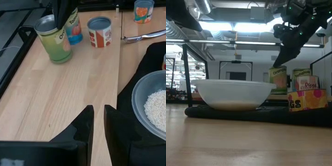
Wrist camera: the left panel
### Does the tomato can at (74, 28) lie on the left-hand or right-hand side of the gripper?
I'm going with left.

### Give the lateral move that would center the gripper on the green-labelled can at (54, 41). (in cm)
Around 8.0 cm to the left.

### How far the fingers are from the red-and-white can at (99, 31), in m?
I estimate 0.317 m.

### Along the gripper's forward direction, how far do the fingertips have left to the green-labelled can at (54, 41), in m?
Roughly 0.264 m.

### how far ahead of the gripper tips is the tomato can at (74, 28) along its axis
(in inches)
It's 13.8 in.

